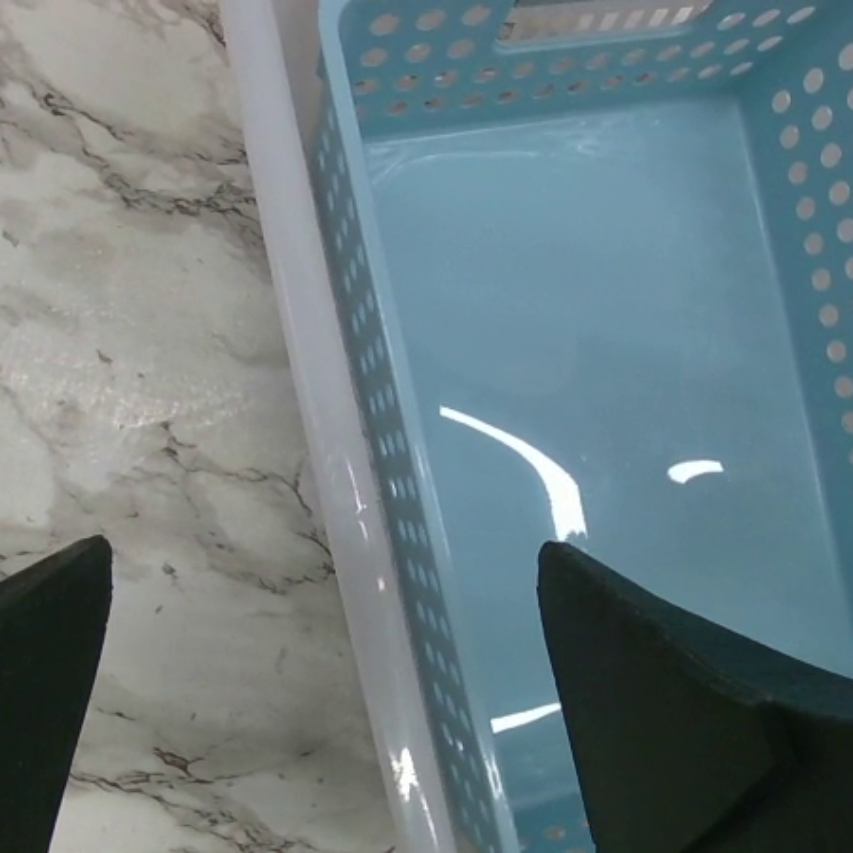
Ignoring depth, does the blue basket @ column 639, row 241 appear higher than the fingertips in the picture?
Yes.
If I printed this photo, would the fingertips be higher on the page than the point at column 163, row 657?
Yes.
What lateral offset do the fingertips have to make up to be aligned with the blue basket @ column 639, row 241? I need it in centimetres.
Seen from the wrist camera, the blue basket @ column 639, row 241 is offset from the fingertips by 12.8 cm to the right.
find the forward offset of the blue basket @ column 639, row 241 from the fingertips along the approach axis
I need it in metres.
For the fingertips to be even with the blue basket @ column 639, row 241, the arm must advance 0.195 m.
